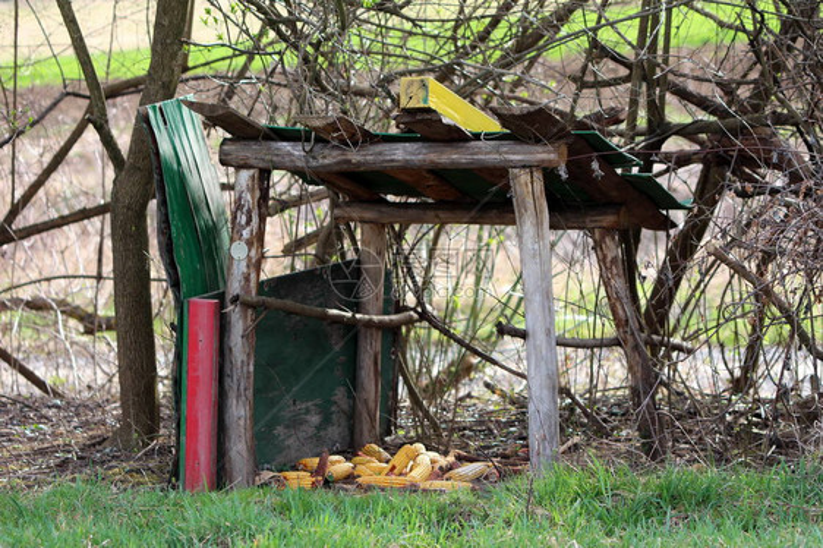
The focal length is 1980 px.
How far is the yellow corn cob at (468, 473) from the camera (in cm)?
1260.9
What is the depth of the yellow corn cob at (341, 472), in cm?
1309.4
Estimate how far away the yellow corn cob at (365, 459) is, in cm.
1405.5
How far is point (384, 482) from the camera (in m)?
12.270
